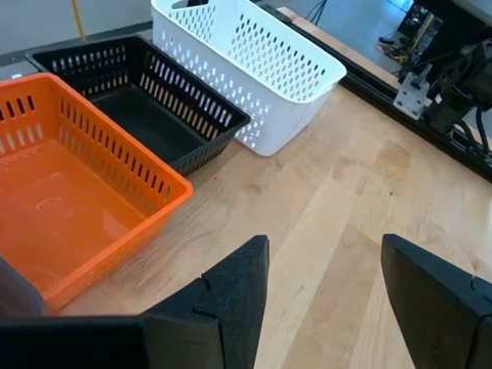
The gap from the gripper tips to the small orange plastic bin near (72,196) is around 9.2 in.
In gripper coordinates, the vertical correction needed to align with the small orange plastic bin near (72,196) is 1.5 in down.
